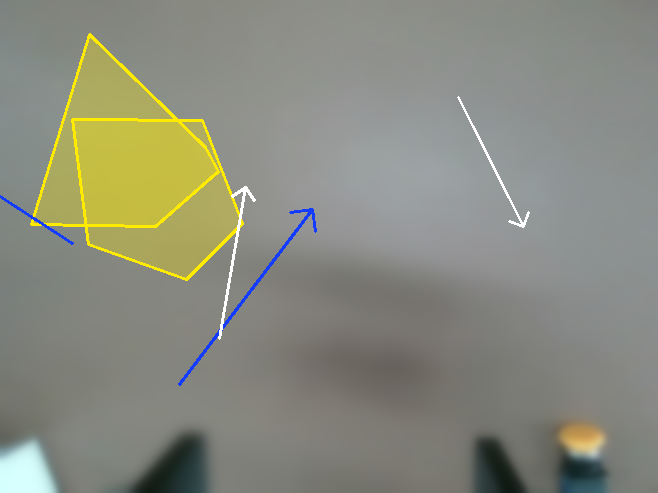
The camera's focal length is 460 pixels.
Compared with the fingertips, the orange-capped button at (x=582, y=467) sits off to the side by 20.5 centimetres right.
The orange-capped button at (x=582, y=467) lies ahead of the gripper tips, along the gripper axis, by 24.0 centimetres.
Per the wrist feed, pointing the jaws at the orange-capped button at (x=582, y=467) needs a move down.
